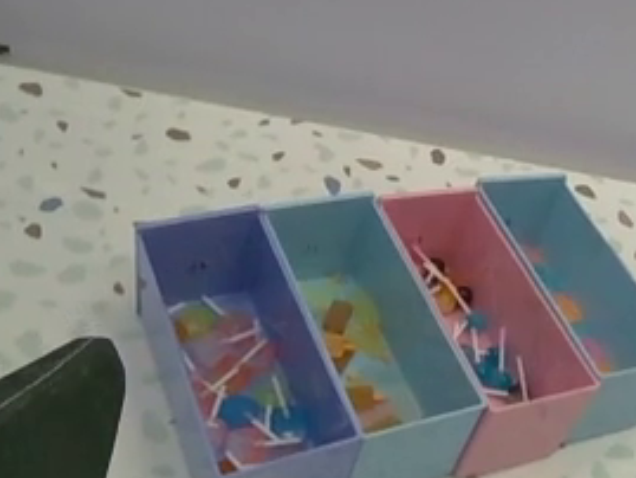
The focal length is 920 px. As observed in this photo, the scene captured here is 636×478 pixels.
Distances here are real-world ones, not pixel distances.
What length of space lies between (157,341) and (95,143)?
0.209 m

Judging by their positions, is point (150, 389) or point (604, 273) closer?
point (150, 389)

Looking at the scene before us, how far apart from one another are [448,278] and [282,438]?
17.9 cm

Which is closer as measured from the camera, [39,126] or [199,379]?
[199,379]

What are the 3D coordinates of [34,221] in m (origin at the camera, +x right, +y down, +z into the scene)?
(-0.183, -0.012, 0.630)

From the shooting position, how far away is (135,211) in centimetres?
65.2

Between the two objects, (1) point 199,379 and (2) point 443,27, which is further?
(2) point 443,27

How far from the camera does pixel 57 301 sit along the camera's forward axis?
0.586 m

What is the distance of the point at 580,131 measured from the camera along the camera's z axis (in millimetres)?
783

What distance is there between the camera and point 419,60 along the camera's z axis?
2.446 ft

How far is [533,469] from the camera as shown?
0.551 metres

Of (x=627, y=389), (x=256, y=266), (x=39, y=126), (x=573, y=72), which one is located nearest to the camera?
(x=627, y=389)

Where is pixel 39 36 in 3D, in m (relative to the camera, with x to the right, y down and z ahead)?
(-0.220, -0.162, 0.761)

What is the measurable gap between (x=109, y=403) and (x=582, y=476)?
1.523ft

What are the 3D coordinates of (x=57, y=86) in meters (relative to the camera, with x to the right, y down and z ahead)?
(-0.197, -0.118, 0.733)

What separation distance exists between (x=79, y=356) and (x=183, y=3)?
0.628 meters

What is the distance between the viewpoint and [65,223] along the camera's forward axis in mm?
632

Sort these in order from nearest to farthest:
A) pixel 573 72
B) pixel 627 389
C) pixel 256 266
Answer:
pixel 627 389 → pixel 256 266 → pixel 573 72

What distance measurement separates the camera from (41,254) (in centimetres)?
61.0

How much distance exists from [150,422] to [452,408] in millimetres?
170

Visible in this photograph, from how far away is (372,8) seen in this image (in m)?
0.715

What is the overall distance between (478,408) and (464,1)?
0.351m

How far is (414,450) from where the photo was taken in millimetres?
494
